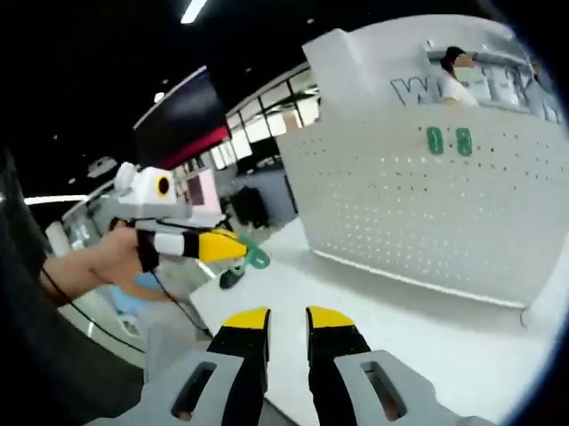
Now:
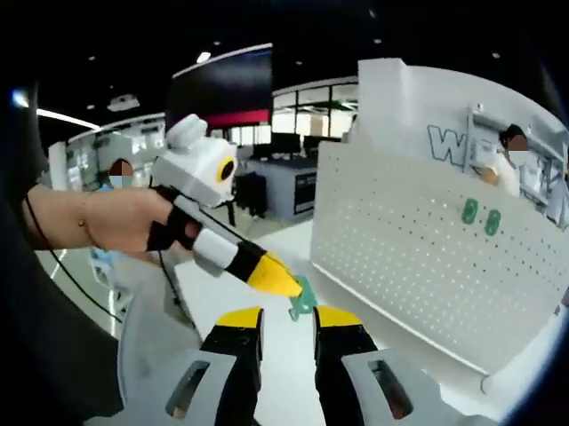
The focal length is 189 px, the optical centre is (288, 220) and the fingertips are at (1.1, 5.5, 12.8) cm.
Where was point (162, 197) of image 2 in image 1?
[129, 227]
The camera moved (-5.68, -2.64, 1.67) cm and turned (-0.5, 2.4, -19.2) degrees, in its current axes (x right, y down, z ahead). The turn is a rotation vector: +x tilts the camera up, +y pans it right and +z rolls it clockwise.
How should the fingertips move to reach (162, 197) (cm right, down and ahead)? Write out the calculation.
In image 1: (129, 227)
Lens distortion: too large to triangulate
Depth ≈ 13.8 cm
Right of the camera ≈ -11.0 cm
Down from the camera ≈ -2.0 cm
From the fingertips = (right, down, depth) − fingertips = (-11.0, -2.0, 13.8) − (1.1, 5.5, 12.8) = (-12.1, -7.5, 1.0) cm
Would closing now pinch that exact spot? no
